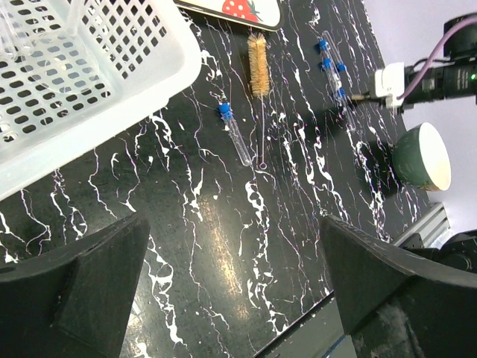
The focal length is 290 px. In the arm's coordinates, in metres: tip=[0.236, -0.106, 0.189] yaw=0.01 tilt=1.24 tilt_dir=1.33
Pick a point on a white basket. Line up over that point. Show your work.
White basket: at (149, 67)
Spot straight below the gripper: (131, 242)
Error right in the picture ≈ -0.019 m (as if seen from straight overhead; perspective puts the point's pixel right of the landing spot)
Error up in the picture ≈ 0.158 m
Picture right, in the arm's axes = (cos(yaw), sin(yaw)) = (cos(0.01), sin(0.01)) = (1.000, 0.010)
Picture up, in the arm's axes = (-sin(yaw), cos(yaw)) = (-0.010, 1.000)
Move = error right · picture right + error up · picture up = -0.019 · (1.000, 0.010) + 0.158 · (-0.010, 1.000) = (-0.021, 0.158) m
Target = tip + move = (0.236, -0.106) + (-0.021, 0.158) = (0.215, 0.052) m
Distance to move = √((-0.021)² + 0.158²) = 0.159 m
Lined up before the move (within 0.02 m)? 0.159 ≥ 0.02, so no
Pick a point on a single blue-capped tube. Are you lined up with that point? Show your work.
Single blue-capped tube: at (237, 138)
Spot straight below the gripper: (131, 242)
Error right in the picture ≈ 0.125 m
Error up in the picture ≈ 0.148 m
Picture right, in the arm's axes = (cos(yaw), sin(yaw)) = (cos(0.01), sin(0.01)) = (1.000, 0.010)
Picture up, in the arm's axes = (-sin(yaw), cos(yaw)) = (-0.010, 1.000)
Move = error right · picture right + error up · picture up = 0.125 · (1.000, 0.010) + 0.148 · (-0.010, 1.000) = (0.124, 0.149) m
Target = tip + move = (0.236, -0.106) + (0.124, 0.149) = (0.360, 0.043) m
Distance to move = √(0.124² + 0.149²) = 0.194 m
Lined up (within 0.02 m)? 0.194 ≥ 0.02, so no
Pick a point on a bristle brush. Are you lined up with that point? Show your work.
Bristle brush: at (258, 56)
Spot straight below the gripper: (131, 242)
Error right in the picture ≈ 0.146 m
Error up in the picture ≈ 0.279 m
Picture right, in the arm's axes = (cos(yaw), sin(yaw)) = (cos(0.01), sin(0.01)) = (1.000, 0.010)
Picture up, in the arm's axes = (-sin(yaw), cos(yaw)) = (-0.010, 1.000)
Move = error right · picture right + error up · picture up = 0.146 · (1.000, 0.010) + 0.279 · (-0.010, 1.000) = (0.143, 0.280) m
Target = tip + move = (0.236, -0.106) + (0.143, 0.280) = (0.379, 0.174) m
Distance to move = √(0.143² + 0.280²) = 0.314 m
Lined up (within 0.02 m)? 0.314 ≥ 0.02, so no
